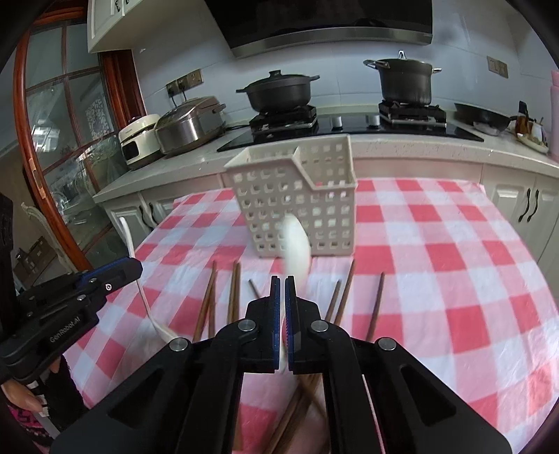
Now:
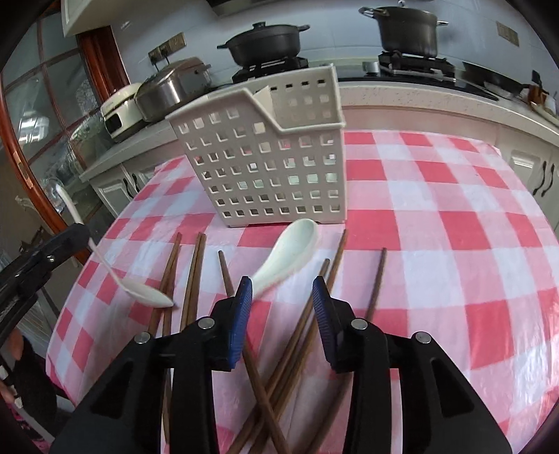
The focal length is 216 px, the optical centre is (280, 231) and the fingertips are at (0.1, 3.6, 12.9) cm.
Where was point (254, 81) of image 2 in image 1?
[287, 142]
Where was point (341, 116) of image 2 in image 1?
[354, 176]
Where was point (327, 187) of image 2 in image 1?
[341, 229]
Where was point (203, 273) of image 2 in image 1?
[241, 293]
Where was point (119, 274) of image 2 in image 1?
[152, 292]
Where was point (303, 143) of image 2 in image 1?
[328, 197]
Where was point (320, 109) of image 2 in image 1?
[336, 167]
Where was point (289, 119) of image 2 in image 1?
[313, 174]
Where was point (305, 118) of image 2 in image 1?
[325, 174]
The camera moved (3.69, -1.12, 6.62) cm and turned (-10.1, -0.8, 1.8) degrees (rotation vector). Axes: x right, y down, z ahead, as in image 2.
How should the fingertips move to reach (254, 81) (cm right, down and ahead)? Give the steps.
In image 1: (287, 142)
Lens distortion: too large to triangulate
Depth ≈ 18.9 cm
Right of the camera ≈ -2.8 cm
Down from the camera ≈ -16.0 cm
Offset = (right, down, depth) - fingertips = (-2.8, -16.0, 18.9) - (0.1, 3.6, 12.9) = (-2.9, -19.6, 6.0) cm
Between the fingers? no
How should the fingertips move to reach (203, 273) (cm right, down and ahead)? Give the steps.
In image 1: (241, 293)
Lens distortion: too large to triangulate
Depth ≈ 21.5 cm
Right of the camera ≈ -8.2 cm
Down from the camera ≈ 4.5 cm
Offset = (right, down, depth) - fingertips = (-8.2, 4.5, 21.5) - (0.1, 3.6, 12.9) = (-8.3, 0.9, 8.6) cm
Between the fingers? no
